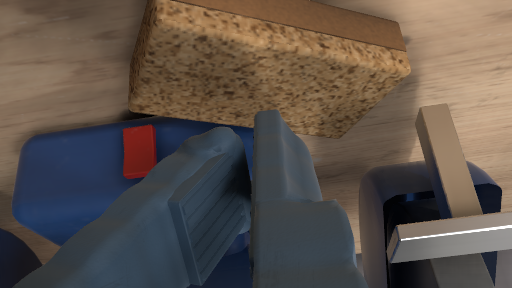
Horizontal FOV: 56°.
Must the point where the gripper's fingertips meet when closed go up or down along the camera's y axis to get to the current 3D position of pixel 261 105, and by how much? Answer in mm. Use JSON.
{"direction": "up", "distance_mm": 21}

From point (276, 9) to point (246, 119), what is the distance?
0.057 meters

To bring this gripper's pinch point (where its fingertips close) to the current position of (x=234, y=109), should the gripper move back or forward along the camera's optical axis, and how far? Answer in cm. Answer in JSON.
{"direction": "forward", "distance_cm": 2.5}

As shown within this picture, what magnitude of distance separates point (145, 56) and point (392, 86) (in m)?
0.106

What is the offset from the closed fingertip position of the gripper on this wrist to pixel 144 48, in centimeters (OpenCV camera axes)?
(-4.3, -4.0, -1.1)

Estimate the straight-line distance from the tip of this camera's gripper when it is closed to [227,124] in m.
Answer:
0.041

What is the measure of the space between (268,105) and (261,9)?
0.154 ft

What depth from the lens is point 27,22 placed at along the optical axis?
0.200m

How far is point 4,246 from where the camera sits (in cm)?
31.0

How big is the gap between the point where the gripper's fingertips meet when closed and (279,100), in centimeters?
3.3

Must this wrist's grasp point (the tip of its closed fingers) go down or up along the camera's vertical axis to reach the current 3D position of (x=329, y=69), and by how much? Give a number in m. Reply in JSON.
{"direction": "up", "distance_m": 0.034}

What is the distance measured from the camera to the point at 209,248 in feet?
0.497

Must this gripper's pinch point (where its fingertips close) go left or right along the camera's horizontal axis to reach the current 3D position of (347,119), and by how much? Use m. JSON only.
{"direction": "right", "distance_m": 0.043}

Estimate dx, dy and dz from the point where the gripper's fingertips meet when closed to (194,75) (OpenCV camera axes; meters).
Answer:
(-0.026, -0.031, 0.000)

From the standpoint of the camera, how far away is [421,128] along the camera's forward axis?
210 mm

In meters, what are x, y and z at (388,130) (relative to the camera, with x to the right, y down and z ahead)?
(0.085, -0.009, 0.310)

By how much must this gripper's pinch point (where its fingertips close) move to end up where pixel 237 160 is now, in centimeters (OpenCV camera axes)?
(-0.8, 0.2, -2.8)

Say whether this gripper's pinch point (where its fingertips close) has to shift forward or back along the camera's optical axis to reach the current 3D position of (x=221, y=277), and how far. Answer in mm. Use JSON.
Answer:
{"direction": "forward", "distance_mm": 41}

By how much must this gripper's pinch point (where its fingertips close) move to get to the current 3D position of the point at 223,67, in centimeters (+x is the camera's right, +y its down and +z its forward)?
(-1.4, -3.4, -0.3)

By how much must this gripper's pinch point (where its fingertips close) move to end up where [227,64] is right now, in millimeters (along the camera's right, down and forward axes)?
(-13, -35, -4)
